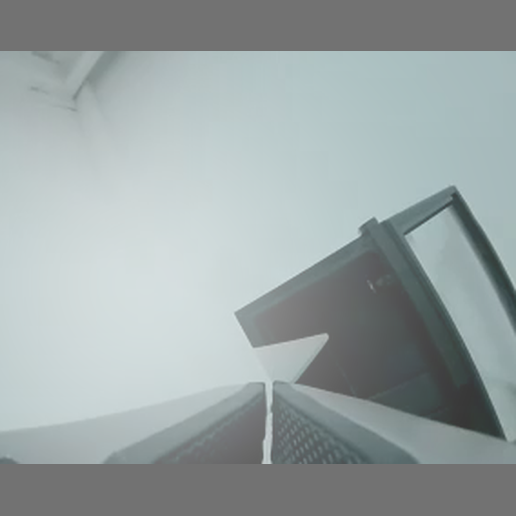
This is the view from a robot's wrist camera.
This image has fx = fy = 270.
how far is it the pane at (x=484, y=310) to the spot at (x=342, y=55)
Around 979 mm.
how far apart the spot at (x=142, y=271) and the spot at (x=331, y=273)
They're about 969 mm apart.
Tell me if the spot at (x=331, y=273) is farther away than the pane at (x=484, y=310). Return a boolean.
false
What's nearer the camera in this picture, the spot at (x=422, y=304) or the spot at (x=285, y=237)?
The spot at (x=422, y=304) is nearer the lens.
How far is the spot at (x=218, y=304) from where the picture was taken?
Maybe 1089 mm.
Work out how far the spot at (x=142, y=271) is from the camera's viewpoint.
I'd say 1212 mm.
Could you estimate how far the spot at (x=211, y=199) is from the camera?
Approximately 1074 mm.
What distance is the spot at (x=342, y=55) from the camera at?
I'd estimate 829 mm.
